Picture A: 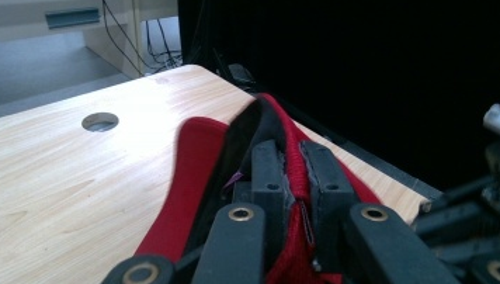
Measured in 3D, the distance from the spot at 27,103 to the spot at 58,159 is 1.270 metres.
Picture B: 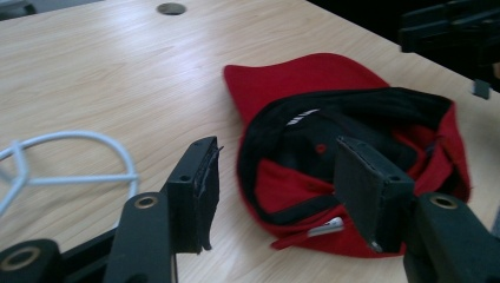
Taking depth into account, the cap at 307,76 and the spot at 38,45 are 0.355 metres apart.
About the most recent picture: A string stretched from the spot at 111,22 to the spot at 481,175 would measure 0.519 metres.
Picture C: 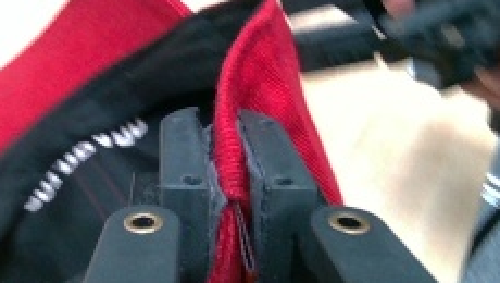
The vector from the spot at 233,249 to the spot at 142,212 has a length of 0.020 metres.
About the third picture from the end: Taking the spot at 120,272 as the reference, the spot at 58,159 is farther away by 0.328 metres.
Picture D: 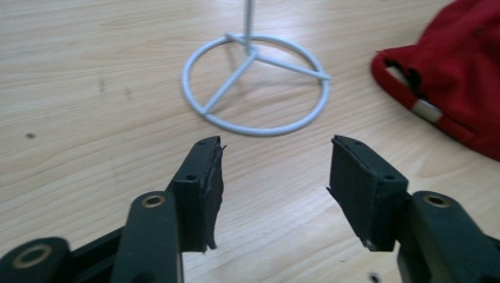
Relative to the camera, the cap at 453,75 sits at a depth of 0.209 metres.
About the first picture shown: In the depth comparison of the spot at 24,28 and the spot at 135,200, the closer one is the spot at 135,200.
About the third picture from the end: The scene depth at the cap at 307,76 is 0.327 metres.
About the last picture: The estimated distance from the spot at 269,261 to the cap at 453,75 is 0.208 metres.
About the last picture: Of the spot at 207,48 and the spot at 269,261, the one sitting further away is the spot at 207,48.
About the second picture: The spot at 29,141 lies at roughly 0.234 metres from the camera.
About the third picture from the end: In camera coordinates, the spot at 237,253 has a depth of 0.194 metres.
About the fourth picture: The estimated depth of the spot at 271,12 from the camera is 0.320 metres.
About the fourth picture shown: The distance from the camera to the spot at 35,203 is 0.166 metres.
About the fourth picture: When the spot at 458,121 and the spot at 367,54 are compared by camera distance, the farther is the spot at 367,54.
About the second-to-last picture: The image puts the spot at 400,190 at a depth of 0.319 metres.
